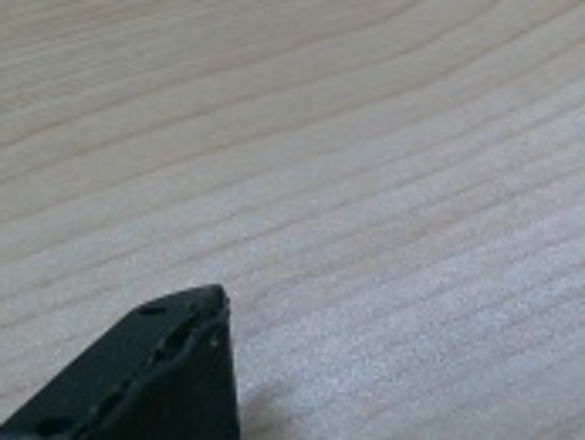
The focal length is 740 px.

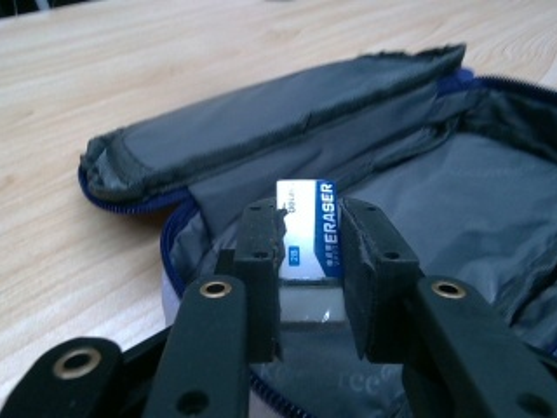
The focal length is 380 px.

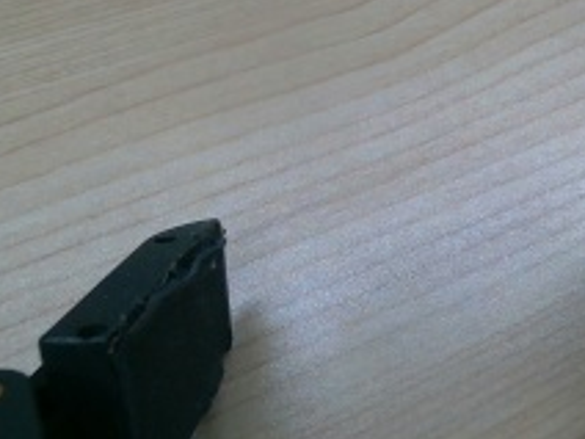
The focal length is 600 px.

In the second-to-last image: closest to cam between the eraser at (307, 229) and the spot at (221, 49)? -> the eraser at (307, 229)
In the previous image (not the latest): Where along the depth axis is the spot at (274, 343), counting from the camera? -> 7.9 centimetres
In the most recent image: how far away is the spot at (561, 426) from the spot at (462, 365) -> 1.9 centimetres
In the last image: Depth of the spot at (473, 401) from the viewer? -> 9.6 centimetres
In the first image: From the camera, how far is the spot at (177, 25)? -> 15.2 centimetres
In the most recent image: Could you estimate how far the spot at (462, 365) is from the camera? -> 9.9 centimetres
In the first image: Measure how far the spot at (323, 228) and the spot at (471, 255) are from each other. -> 2.5 centimetres
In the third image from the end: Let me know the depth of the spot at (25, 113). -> 14.5 centimetres
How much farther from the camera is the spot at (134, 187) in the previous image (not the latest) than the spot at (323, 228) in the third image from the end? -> 2.3 centimetres
